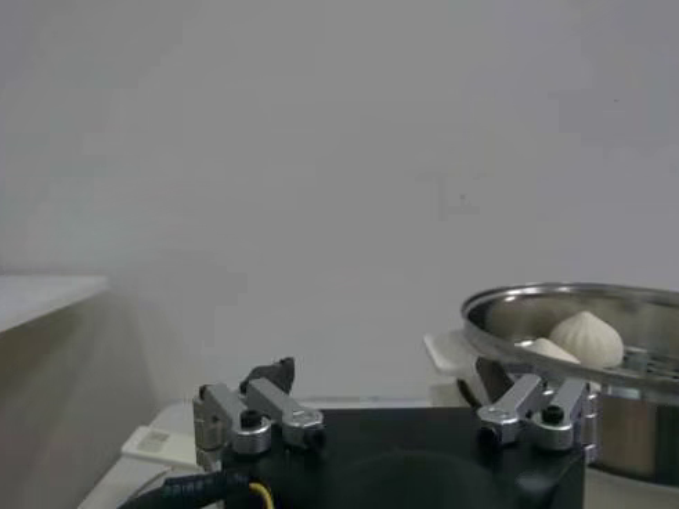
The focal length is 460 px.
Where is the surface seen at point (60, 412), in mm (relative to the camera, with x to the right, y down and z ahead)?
(-457, 259, 760)

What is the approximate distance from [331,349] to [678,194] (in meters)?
0.580

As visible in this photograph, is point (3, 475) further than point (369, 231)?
Yes

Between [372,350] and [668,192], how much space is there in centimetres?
51.0

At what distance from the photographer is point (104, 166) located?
702 mm

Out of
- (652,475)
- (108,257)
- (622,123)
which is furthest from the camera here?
(108,257)

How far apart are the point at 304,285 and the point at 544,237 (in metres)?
0.375

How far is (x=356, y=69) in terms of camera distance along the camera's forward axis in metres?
0.656

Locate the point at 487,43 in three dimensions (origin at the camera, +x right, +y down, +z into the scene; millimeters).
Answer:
(212, -300, 637)

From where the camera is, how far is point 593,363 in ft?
1.521

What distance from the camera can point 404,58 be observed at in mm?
649

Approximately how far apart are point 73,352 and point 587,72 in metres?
0.893

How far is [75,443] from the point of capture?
30.23 inches

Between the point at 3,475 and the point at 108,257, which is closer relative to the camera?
the point at 108,257

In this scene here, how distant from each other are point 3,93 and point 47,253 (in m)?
0.243

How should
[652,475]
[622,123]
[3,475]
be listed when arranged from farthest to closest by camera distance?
[3,475] → [622,123] → [652,475]

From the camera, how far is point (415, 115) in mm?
661

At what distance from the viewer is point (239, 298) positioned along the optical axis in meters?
0.721

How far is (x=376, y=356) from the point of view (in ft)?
2.379

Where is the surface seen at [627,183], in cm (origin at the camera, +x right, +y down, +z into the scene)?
(43.1, -10.6, 65.4)

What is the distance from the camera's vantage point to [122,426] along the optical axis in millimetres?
760

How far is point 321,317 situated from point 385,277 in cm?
11.9

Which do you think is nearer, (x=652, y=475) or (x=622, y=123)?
(x=652, y=475)
